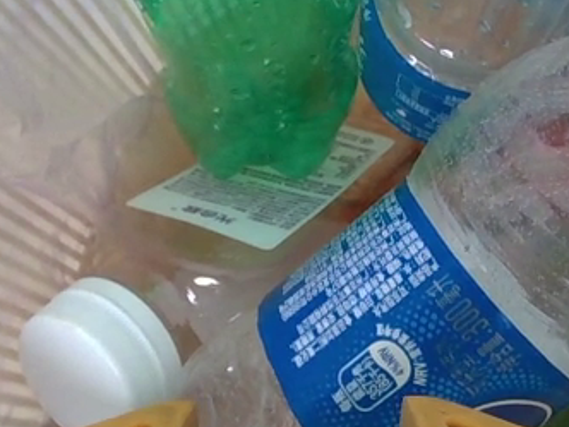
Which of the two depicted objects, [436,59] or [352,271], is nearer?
[352,271]

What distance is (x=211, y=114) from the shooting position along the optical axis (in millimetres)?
192

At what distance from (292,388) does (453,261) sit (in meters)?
0.04

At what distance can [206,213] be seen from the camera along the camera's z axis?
199 millimetres

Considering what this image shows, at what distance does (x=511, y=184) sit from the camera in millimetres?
125

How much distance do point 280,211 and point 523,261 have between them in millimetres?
96

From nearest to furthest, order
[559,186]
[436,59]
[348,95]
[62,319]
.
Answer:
1. [559,186]
2. [62,319]
3. [436,59]
4. [348,95]

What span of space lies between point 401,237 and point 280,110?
0.253ft

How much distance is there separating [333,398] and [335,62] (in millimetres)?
99

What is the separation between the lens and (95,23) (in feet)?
0.62

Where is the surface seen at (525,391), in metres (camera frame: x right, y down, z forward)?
(0.042, 0.031, 0.119)

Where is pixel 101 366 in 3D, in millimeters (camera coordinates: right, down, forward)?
(-41, 34, 154)

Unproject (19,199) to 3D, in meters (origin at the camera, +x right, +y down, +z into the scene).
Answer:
(-0.069, -0.004, 0.177)

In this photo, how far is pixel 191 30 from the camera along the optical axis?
166 millimetres

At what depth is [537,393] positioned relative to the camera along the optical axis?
119 mm

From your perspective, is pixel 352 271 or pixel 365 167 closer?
pixel 352 271

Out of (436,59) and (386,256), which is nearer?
(386,256)

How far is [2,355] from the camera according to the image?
17.5 cm

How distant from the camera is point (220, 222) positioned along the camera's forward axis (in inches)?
7.74

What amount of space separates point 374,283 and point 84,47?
113 millimetres

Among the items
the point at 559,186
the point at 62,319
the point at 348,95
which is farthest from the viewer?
the point at 348,95

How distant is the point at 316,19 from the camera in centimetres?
16.8

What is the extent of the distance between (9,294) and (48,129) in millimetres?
44
